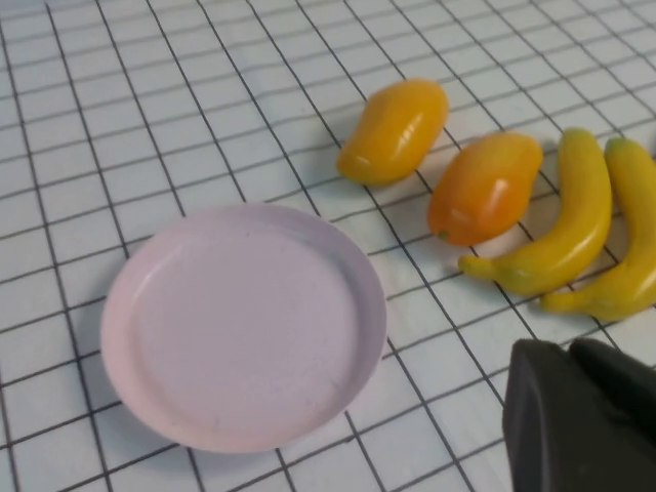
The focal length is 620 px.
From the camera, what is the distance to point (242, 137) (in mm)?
512

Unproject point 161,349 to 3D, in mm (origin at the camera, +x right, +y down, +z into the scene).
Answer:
(-105, 61, 402)

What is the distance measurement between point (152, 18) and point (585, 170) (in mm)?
418

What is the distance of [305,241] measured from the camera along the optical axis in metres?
0.45

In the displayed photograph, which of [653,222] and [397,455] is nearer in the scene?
[397,455]

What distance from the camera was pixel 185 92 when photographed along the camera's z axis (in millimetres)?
542

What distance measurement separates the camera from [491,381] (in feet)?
1.30

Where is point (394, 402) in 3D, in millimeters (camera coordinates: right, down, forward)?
(44, 93, 388)

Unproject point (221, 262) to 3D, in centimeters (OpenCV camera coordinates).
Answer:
(-7.3, 0.6, 43.9)

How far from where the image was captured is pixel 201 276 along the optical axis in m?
0.43

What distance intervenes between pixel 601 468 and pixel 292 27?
58.1 centimetres

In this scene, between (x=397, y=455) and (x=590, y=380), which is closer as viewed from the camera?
(x=590, y=380)

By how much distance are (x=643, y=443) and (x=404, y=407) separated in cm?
31.8

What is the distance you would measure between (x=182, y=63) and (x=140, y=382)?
0.31 m

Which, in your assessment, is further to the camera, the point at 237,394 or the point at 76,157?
the point at 76,157

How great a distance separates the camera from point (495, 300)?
42.8 centimetres

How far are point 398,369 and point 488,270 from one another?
9.4 cm

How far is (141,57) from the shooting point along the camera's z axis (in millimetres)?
566

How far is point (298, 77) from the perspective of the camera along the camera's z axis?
55.5cm

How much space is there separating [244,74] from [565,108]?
28.1 cm

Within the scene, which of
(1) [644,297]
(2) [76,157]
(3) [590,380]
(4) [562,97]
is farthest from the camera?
(4) [562,97]

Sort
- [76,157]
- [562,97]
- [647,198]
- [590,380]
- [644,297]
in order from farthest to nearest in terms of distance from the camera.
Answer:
1. [562,97]
2. [76,157]
3. [647,198]
4. [644,297]
5. [590,380]

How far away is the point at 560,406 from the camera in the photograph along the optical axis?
8.5 cm
